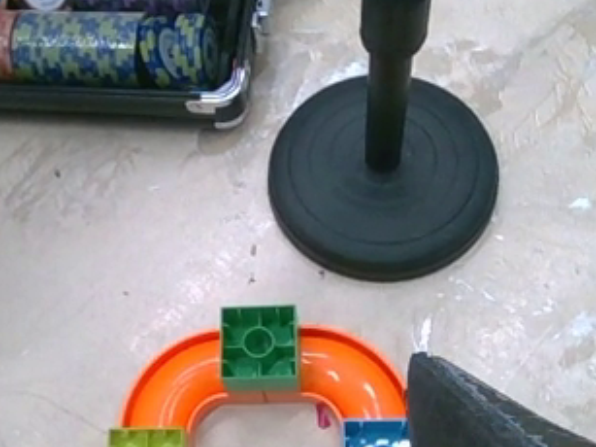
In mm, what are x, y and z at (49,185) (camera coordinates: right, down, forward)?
(-131, -20, 427)

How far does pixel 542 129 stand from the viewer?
427mm

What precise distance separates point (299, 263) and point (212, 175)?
0.218 ft

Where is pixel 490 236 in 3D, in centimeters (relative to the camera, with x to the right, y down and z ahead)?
(8.9, 0.6, 40.3)

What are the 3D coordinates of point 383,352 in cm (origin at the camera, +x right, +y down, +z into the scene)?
(3.7, 5.8, 37.9)

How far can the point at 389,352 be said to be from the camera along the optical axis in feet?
1.244

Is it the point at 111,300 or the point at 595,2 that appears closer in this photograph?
the point at 111,300

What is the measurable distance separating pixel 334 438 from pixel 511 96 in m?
0.196

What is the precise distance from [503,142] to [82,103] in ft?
0.694

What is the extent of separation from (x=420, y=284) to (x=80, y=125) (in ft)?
0.649

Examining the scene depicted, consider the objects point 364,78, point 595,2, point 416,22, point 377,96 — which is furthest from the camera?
point 595,2

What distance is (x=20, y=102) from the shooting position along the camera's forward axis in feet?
1.380

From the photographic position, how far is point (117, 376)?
0.379 m

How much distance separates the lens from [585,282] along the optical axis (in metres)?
0.390

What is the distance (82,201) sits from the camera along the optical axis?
42.2 centimetres

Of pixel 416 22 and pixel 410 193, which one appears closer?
pixel 416 22

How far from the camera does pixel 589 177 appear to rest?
0.414 m

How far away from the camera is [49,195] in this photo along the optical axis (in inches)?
16.71

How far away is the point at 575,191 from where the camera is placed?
0.411 m

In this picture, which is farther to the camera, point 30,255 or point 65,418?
point 30,255

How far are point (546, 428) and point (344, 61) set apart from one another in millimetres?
363

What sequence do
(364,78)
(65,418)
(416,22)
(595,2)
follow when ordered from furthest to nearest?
(595,2) > (364,78) > (65,418) > (416,22)

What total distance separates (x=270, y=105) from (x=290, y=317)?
13.5 cm
